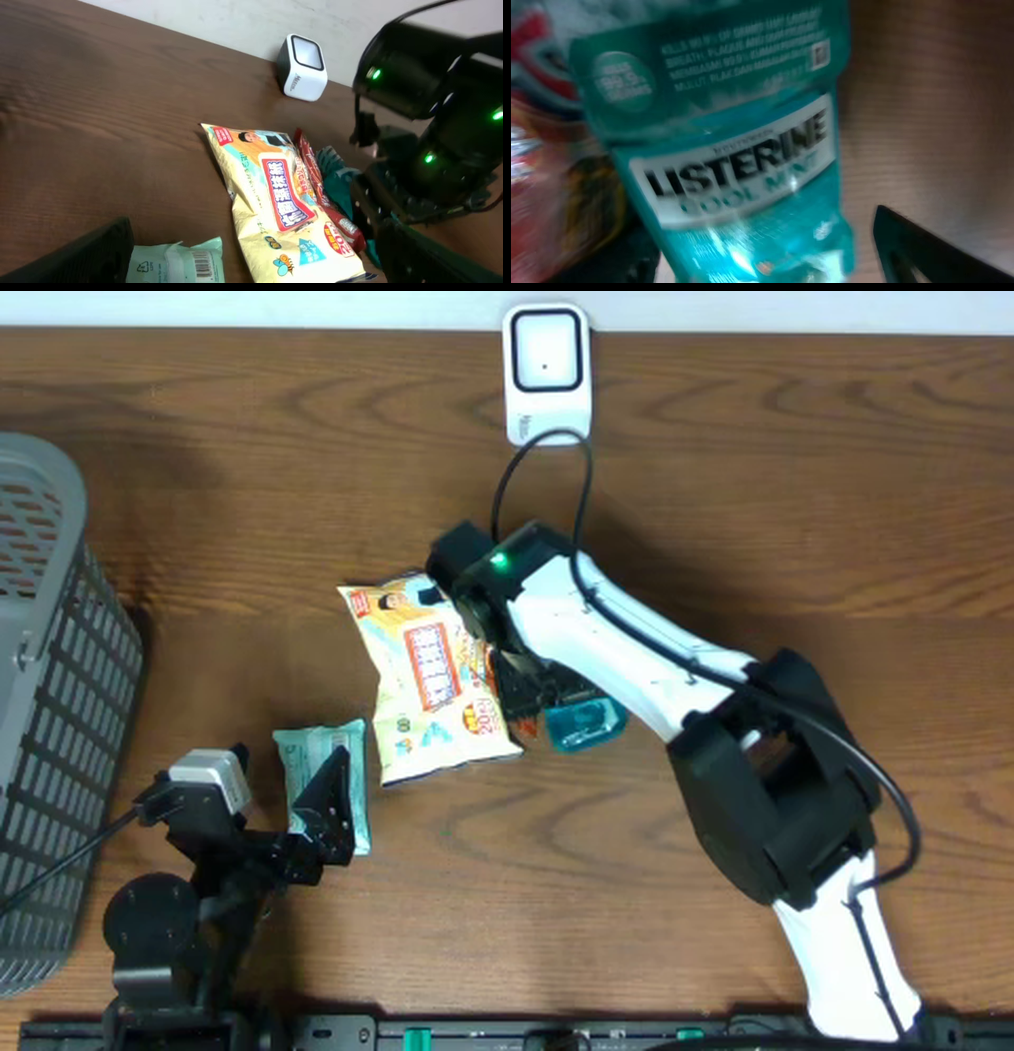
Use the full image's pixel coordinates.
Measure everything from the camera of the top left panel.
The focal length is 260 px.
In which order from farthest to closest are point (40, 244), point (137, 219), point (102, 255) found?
point (137, 219), point (40, 244), point (102, 255)

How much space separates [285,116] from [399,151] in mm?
226

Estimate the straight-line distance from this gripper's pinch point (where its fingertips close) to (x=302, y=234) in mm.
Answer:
167

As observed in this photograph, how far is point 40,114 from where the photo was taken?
26.7 centimetres

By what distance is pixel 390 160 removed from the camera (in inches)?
10.05

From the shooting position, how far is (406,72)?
18.8cm

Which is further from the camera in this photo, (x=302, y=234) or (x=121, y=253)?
(x=302, y=234)

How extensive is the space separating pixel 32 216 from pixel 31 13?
358 millimetres

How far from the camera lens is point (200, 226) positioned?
0.248 m

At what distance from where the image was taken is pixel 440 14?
58.6 cm

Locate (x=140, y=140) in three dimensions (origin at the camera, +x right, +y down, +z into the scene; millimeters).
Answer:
(-131, -2, 294)

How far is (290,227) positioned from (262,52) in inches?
17.54

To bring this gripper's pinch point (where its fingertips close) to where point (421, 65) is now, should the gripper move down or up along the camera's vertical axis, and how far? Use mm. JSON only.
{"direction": "up", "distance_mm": 89}

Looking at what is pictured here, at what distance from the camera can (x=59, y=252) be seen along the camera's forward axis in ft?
0.217

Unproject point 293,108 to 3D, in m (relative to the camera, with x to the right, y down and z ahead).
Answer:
(0.076, -0.062, 0.484)

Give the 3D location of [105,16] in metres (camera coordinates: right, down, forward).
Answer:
(-0.271, -0.229, 0.465)

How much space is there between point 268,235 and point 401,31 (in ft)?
0.660

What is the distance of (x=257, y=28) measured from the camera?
21.73 inches

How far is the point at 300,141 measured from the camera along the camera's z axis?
1.135 feet

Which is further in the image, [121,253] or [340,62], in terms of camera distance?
[340,62]

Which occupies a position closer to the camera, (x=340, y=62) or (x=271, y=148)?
(x=271, y=148)

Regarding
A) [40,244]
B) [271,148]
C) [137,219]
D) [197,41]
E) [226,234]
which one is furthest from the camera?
[197,41]

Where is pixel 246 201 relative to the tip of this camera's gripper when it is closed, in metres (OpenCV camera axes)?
(-0.006, 0.026, 0.159)

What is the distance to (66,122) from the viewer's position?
27.3 cm

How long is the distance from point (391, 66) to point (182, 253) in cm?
21.8

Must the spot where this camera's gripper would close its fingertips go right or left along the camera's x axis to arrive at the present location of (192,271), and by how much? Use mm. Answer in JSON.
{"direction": "left", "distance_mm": 45}

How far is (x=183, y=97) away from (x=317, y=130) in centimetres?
23.9
